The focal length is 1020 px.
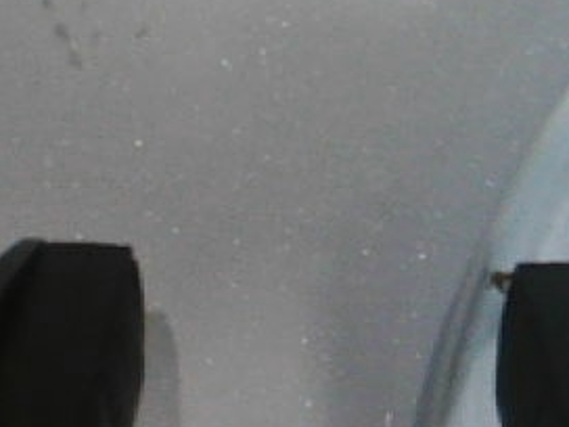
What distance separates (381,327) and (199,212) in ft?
0.095

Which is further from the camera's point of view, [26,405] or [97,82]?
[97,82]

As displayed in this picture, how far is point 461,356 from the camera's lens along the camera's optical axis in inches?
5.49

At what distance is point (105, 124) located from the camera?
13.6 centimetres

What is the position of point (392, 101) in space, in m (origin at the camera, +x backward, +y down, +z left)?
(-0.135, -0.015, -0.014)

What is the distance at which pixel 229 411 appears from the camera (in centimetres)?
14.3

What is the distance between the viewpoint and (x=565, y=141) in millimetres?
135

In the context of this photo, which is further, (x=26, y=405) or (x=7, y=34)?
(x=7, y=34)

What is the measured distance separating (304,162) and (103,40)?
31 mm

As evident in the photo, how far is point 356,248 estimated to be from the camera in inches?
5.44

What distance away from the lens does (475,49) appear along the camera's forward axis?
13.3cm

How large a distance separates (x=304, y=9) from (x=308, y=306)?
0.040 metres

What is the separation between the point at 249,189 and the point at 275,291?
0.047ft

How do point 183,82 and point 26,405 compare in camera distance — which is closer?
point 26,405

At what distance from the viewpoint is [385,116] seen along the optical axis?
0.135 metres

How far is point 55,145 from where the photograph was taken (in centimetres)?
13.6

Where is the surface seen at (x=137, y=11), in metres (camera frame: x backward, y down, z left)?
(-0.134, -0.026, 0.019)

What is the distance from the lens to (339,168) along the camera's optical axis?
0.137 m

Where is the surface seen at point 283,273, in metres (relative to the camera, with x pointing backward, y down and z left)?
(-0.139, 0.008, 0.000)

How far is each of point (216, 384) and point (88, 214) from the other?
0.093 ft

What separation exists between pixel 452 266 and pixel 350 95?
27 mm
